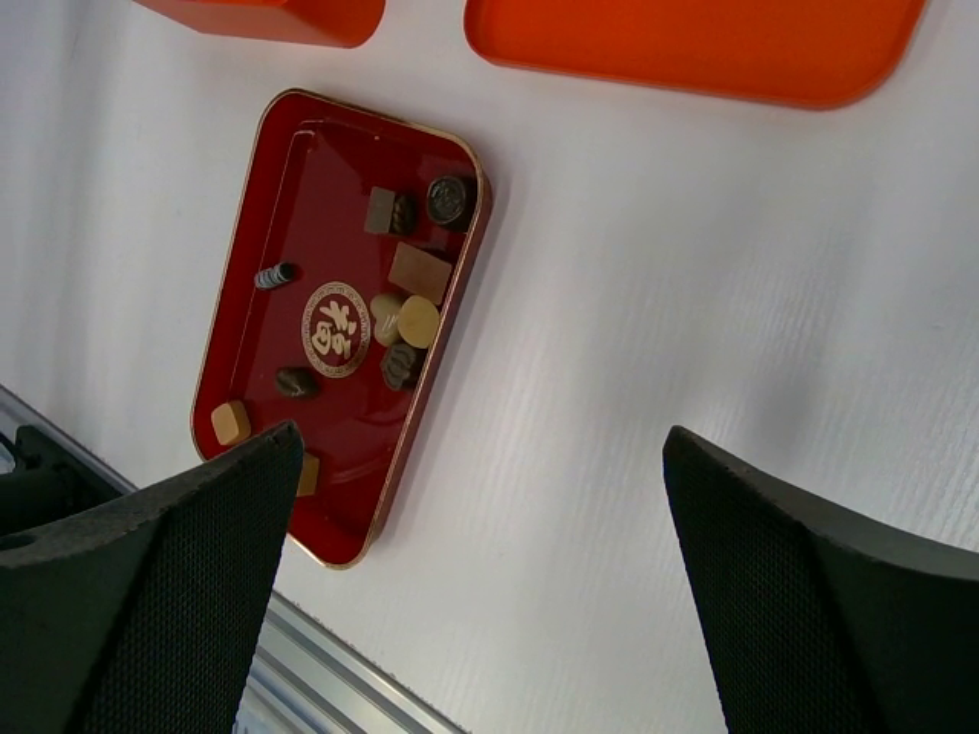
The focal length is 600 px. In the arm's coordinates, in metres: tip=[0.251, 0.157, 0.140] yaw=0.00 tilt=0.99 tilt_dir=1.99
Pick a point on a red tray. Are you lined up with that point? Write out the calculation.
Red tray: pixel (321, 153)
Spot straight below the gripper: (641, 408)
Gap right in the picture ≈ -0.187 m
Gap up in the picture ≈ 0.139 m
Picture right, in the arm's axes = (cos(yaw), sin(yaw)) = (cos(0.00), sin(0.00)) = (1.000, 0.000)
Picture up, in the arm's axes = (-sin(yaw), cos(yaw)) = (0.000, 1.000)
Move = gap right × picture right + gap up × picture up = -0.187 × (1.000, 0.000) + 0.139 × (0.000, 1.000) = (-0.187, 0.139) m
Target = tip + move = (0.251, 0.157) + (-0.187, 0.139) = (0.064, 0.296) m
Length of the move = √((-0.187)² + 0.139²) = 0.233 m
Lined up (within 0.02 m)? 0.233 ≥ 0.02, so no
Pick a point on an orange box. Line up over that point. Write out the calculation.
Orange box: pixel (344, 23)
Spot straight below the gripper: (641, 408)
Gap right in the picture ≈ -0.152 m
Gap up in the picture ≈ 0.197 m
Picture right, in the arm's axes = (cos(yaw), sin(yaw)) = (cos(0.00), sin(0.00)) = (1.000, 0.000)
Picture up, in the arm's axes = (-sin(yaw), cos(yaw)) = (0.000, 1.000)
Move = gap right × picture right + gap up × picture up = -0.152 × (1.000, 0.000) + 0.197 × (0.000, 1.000) = (-0.152, 0.197) m
Target = tip + move = (0.251, 0.157) + (-0.152, 0.197) = (0.099, 0.354) m
Length of the move = √((-0.152)² + 0.197²) = 0.249 m
Lined up before moving (within 0.02 m)? 0.249 ≥ 0.02, so no
